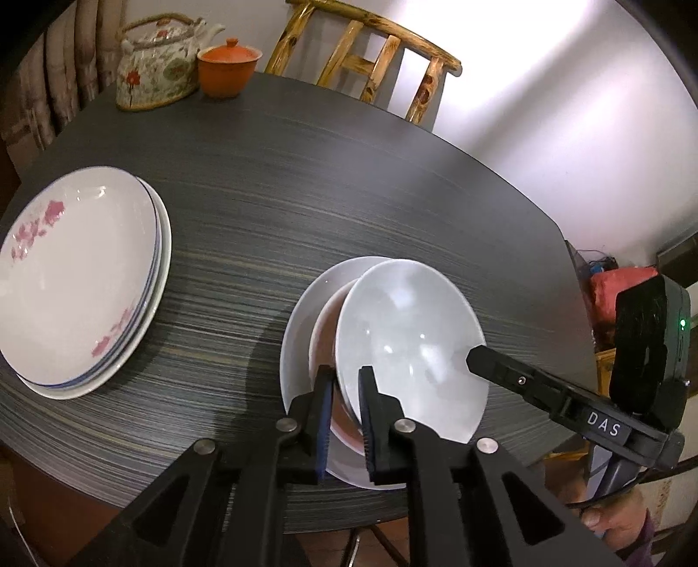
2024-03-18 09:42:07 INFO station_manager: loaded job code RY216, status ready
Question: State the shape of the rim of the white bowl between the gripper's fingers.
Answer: The bowl's rim is round.

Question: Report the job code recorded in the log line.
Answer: The job code is RY216.

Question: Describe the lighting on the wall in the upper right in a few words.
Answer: Bright glare with soft shadows.

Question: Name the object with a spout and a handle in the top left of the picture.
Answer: It is a teapot decorated with flowers.

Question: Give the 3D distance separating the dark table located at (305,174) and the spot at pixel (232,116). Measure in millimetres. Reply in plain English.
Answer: About 139 millimetres apart.

